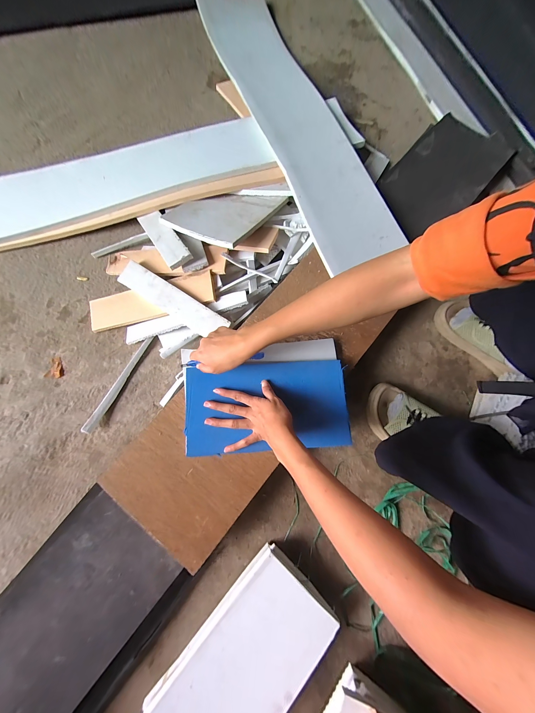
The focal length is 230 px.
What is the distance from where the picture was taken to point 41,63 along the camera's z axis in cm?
70.4

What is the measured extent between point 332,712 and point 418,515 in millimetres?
311

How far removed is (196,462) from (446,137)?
1.032 meters

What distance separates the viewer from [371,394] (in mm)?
479

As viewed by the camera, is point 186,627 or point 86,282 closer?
point 186,627

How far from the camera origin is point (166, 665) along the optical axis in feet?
1.228

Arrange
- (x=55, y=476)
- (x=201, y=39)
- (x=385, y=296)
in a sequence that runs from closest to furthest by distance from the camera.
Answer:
(x=385, y=296)
(x=55, y=476)
(x=201, y=39)

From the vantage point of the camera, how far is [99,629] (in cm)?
35.2

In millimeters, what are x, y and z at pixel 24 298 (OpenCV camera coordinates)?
(-561, -135, 533)

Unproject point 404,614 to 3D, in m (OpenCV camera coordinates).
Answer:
(0.096, 0.181, 0.162)

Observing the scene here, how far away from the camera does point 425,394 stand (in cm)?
51.2

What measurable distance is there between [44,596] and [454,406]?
2.683 feet

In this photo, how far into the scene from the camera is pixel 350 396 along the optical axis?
519 millimetres

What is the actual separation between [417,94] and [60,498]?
5.112ft

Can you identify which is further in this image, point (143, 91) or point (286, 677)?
point (143, 91)

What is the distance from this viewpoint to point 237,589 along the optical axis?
38.6 cm

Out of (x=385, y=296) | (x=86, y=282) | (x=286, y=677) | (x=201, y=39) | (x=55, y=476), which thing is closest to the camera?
(x=385, y=296)

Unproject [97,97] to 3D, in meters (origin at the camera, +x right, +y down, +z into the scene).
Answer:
(-0.507, -0.775, 0.689)

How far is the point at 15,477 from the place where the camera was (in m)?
0.445

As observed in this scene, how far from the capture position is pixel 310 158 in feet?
1.800

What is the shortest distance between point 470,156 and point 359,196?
389 mm

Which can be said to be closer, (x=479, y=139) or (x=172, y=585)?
(x=172, y=585)

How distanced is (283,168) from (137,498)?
754mm
